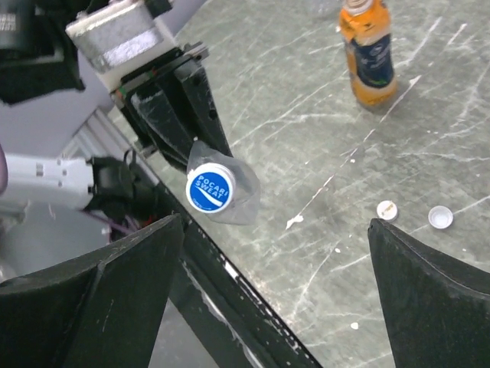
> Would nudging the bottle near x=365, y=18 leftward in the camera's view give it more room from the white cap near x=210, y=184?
no
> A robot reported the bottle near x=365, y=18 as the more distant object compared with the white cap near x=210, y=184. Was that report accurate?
yes
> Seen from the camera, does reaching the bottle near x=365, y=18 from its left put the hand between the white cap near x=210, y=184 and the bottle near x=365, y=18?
yes
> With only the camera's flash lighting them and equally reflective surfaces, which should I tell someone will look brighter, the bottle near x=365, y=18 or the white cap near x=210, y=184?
the white cap
